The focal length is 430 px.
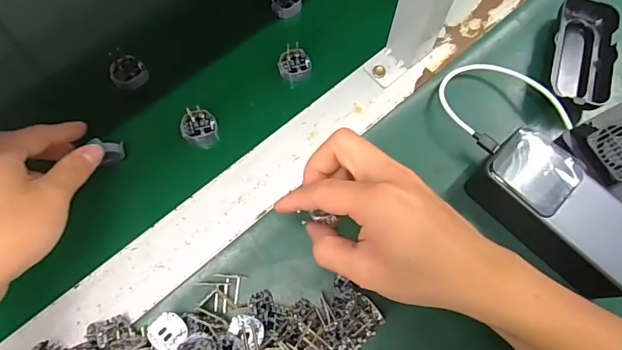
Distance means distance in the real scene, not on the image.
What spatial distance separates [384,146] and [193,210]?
16.6 centimetres

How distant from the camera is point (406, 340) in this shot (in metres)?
0.311

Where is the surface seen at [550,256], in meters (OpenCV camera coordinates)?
(0.181, 0.062, 0.315)

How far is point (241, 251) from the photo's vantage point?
337mm

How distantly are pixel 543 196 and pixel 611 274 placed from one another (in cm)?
6.6

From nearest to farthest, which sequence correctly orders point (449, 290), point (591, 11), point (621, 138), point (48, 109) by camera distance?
point (449, 290)
point (621, 138)
point (591, 11)
point (48, 109)

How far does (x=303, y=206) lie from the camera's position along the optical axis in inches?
10.72

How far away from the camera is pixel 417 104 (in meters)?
0.367

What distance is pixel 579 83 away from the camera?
0.373 meters

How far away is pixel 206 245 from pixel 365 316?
0.131 metres

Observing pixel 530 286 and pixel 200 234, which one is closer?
pixel 530 286

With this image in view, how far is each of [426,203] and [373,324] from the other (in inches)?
4.60

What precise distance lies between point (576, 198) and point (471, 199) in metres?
0.077

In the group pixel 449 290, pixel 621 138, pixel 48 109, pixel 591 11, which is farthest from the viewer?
pixel 48 109

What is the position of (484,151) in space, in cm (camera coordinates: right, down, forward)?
(14.1, -1.9, 33.9)

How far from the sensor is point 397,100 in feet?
1.222

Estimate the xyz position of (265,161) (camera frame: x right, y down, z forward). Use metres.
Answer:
(-0.036, -0.011, 0.359)

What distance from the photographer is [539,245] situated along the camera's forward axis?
31.6 cm

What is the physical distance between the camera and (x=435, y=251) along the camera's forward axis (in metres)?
0.236

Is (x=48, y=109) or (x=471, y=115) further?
(x=48, y=109)

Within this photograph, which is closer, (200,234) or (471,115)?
(200,234)

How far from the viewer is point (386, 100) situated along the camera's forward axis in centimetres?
37.3

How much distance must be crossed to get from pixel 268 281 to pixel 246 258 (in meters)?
0.025
